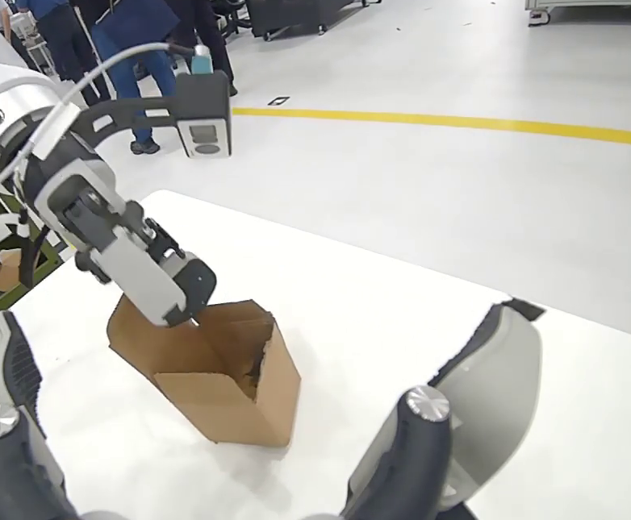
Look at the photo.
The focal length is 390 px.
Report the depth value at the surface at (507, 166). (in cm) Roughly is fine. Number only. 153
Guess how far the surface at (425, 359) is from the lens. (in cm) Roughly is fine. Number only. 38
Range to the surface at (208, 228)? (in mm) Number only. 597
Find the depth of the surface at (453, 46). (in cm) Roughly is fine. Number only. 233
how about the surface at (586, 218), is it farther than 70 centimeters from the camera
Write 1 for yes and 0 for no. 1
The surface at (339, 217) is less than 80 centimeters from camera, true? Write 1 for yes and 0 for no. 0
